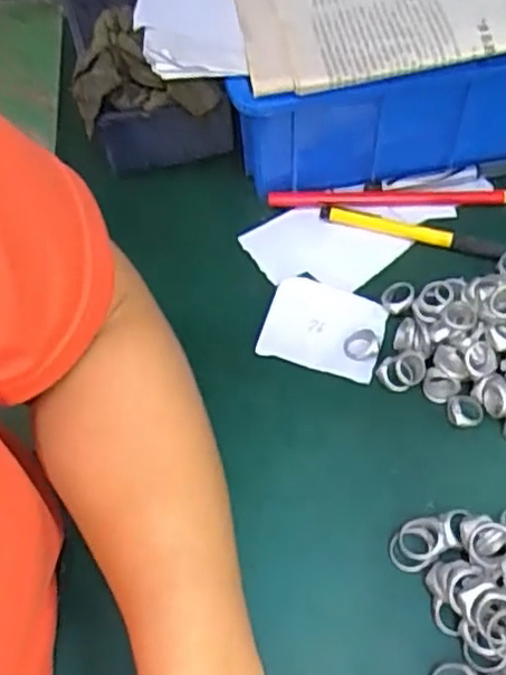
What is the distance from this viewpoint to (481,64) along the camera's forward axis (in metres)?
0.417

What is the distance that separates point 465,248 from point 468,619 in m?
0.247

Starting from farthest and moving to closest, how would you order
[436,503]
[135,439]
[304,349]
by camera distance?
[304,349] > [436,503] > [135,439]

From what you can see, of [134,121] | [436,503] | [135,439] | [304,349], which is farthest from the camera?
[134,121]

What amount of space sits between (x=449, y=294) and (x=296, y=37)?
185 mm

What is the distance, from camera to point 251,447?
386 millimetres

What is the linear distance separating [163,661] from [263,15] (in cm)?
40.0

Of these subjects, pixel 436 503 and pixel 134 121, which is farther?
pixel 134 121

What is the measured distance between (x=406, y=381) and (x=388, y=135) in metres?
0.176

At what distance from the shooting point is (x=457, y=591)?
31.0 centimetres

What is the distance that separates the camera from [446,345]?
15.56 inches

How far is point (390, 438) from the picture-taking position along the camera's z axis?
0.382 meters

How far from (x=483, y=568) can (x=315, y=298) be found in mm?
196

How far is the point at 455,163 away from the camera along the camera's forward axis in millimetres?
491

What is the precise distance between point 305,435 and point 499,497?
114mm

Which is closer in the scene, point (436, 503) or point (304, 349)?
point (436, 503)

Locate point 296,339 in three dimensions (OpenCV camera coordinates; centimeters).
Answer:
(2.8, 0.4, 42.2)

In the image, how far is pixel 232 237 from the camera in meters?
0.481

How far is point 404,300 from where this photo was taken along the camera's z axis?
42.6 cm

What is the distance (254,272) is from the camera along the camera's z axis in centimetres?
46.3

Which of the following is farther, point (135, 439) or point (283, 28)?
point (283, 28)

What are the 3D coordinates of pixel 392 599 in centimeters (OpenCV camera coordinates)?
(7.3, 13.7, 33.0)

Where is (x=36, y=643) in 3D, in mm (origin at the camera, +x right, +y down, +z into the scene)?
(-98, 139, 288)
